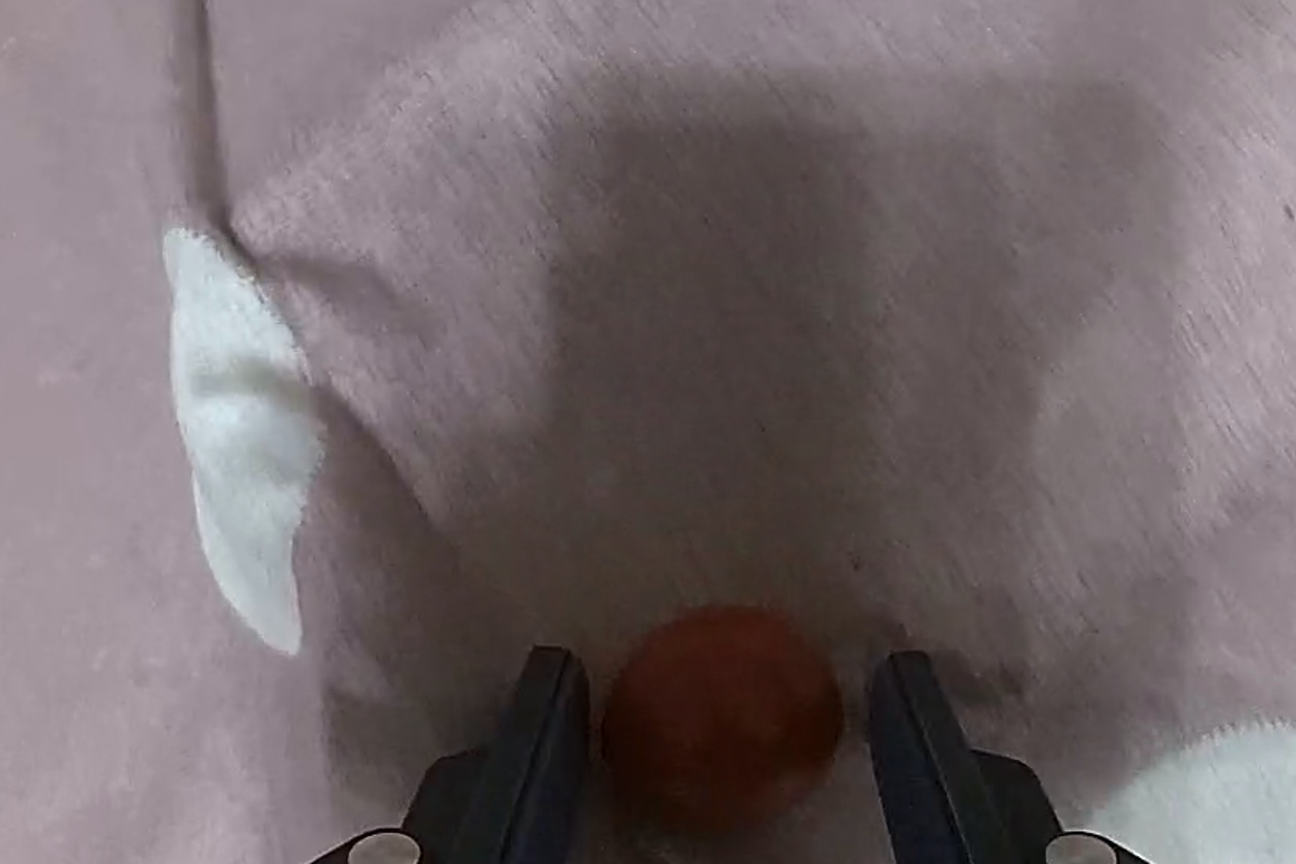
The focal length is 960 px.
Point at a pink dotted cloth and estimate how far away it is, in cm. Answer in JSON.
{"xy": [893, 70], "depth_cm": 14.1}
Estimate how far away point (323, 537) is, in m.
0.119
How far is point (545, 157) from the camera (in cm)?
14.2
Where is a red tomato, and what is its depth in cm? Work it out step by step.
Position in the image: (722, 714)
Edges: (602, 763), (835, 676)
Size in pixels = √((835 − 602)² + (763 − 676)²) = 249 px
True size ≈ 3.0 cm
Distance from the camera = focal length × true size ÷ size in pixels = 960 × 3.0 ÷ 249 = 11.6 cm
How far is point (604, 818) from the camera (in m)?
0.118
